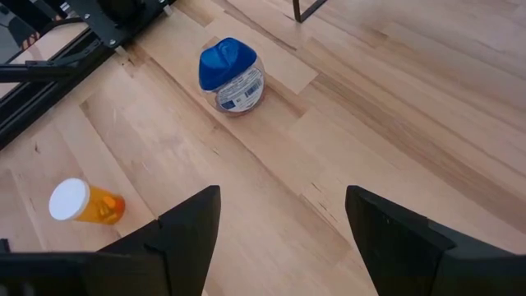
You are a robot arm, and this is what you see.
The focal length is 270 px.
Q1. how wide the blue-topped bottle is, in cm? A rough figure will do. Write numbers in words.
A1. seven centimetres

Q2. In three-dimensional space, how far apart are the blue-topped bottle seen at (231, 65) and the white cap seen at (70, 196), in cm? A rough figure will do. Write numbers in words.
A2. twenty-two centimetres

